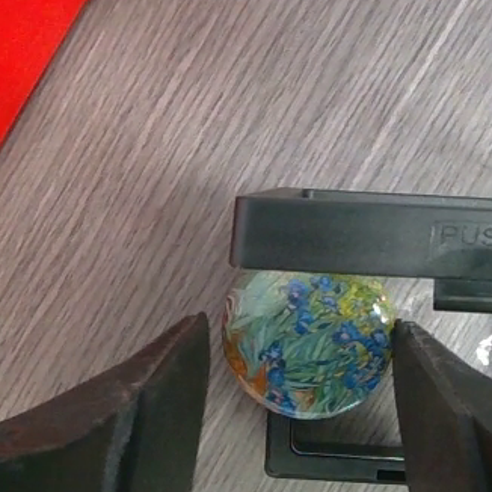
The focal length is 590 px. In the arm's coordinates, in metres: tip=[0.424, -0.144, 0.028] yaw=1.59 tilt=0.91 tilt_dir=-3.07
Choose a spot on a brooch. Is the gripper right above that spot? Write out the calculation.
Brooch: pixel (308, 343)
Going straight down, the gripper lands at: (299, 337)
Gap right in the picture ≈ 0.004 m
Gap up in the picture ≈ 0.001 m
Picture right, in the arm's axes = (cos(yaw), sin(yaw)) = (cos(1.59), sin(1.59)) = (-0.019, 1.000)
Picture up, in the arm's axes = (-sin(yaw), cos(yaw)) = (-1.000, -0.019)
Move = gap right × picture right + gap up × picture up = 0.004 × (-0.019, 1.000) + 0.001 × (-1.000, -0.019) = (-0.001, 0.004) m
Target = tip + move = (0.424, -0.144) + (-0.001, 0.004) = (0.423, -0.140) m
Distance to move = √((-0.001)² + 0.004²) = 0.004 m
Lined up (within 0.02 m)? 0.004 < 0.02, so yes
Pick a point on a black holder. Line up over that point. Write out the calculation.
Black holder: pixel (489, 242)
Going straight down, the gripper lands at: (299, 337)
Gap right in the picture ≈ 0.032 m
Gap up in the picture ≈ 0.019 m
Picture right, in the arm's axes = (cos(yaw), sin(yaw)) = (cos(1.59), sin(1.59)) = (-0.019, 1.000)
Picture up, in the arm's axes = (-sin(yaw), cos(yaw)) = (-1.000, -0.019)
Move = gap right × picture right + gap up × picture up = 0.032 × (-0.019, 1.000) + 0.019 × (-1.000, -0.019) = (-0.020, 0.032) m
Target = tip + move = (0.424, -0.144) + (-0.020, 0.032) = (0.404, -0.112) m
Distance to move = √((-0.020)² + 0.032²) = 0.038 m
Lined up already (within 0.02 m)? 0.038 ≥ 0.02, so no
